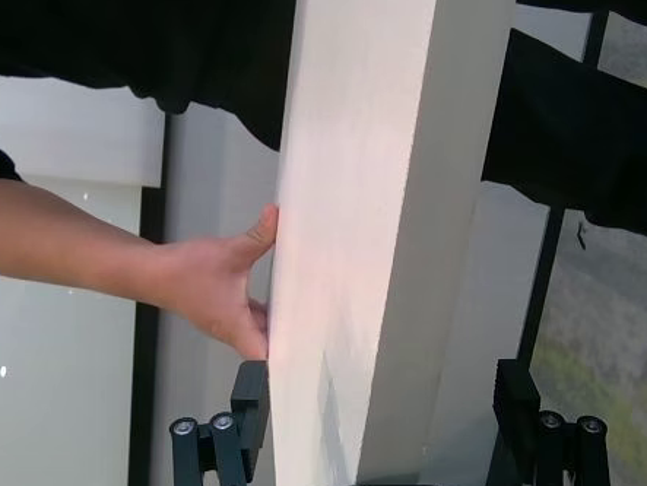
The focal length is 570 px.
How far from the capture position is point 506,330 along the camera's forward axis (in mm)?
1650

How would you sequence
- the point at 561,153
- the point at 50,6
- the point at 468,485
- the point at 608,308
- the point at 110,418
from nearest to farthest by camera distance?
the point at 50,6
the point at 561,153
the point at 608,308
the point at 110,418
the point at 468,485

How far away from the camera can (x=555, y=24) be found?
55.33 inches

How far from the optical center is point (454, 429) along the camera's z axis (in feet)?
5.65

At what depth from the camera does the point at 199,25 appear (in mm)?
556

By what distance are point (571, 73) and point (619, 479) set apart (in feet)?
3.24

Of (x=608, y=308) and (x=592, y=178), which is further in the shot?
(x=608, y=308)

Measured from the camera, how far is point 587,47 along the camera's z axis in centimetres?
140.7

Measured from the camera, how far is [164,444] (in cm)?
155.1

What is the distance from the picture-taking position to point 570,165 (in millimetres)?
615

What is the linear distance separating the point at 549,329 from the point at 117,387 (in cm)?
115.3

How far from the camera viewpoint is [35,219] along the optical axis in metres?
0.47

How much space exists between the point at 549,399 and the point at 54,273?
1.39m

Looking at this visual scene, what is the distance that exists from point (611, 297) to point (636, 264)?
11.3 centimetres

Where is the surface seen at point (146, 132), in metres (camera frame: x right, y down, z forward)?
(-0.397, -0.250, 1.299)

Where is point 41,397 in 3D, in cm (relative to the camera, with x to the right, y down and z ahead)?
(-70.7, 38.9, 146.4)

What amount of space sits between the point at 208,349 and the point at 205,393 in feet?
0.42

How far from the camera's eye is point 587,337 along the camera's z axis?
54.02 inches

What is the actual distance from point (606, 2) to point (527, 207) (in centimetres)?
94.7

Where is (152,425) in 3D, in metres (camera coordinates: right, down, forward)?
(-0.449, 0.480, 1.529)

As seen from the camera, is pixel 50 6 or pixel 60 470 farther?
pixel 60 470

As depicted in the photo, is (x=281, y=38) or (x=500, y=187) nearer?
(x=281, y=38)

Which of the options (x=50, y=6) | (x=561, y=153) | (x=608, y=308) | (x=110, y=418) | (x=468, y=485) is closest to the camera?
(x=50, y=6)
